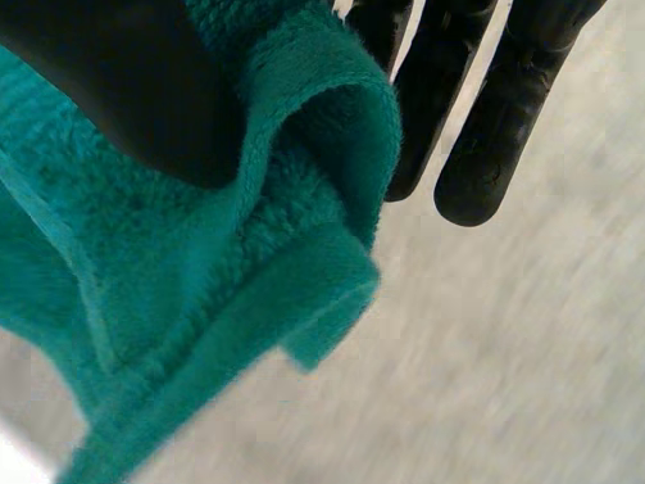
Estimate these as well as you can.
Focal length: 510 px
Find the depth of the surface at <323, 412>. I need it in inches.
Estimated at 22.4 in.
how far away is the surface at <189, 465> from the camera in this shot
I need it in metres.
Close to 0.577 m.
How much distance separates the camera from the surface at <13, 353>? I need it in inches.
Depth: 23.6 in.
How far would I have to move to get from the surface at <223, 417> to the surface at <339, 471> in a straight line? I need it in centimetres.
14.0 cm or so.
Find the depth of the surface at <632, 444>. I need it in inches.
Its depth is about 21.2 in.
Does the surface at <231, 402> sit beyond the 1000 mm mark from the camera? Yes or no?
No.
